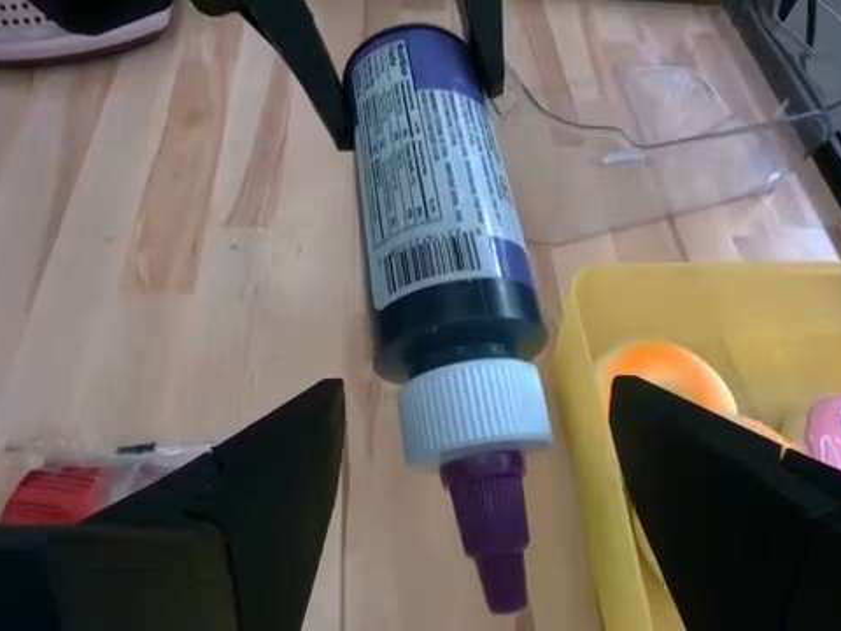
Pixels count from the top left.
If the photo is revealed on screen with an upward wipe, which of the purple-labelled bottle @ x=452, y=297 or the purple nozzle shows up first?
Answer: the purple nozzle
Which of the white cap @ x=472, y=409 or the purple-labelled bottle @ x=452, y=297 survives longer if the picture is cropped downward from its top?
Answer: the white cap
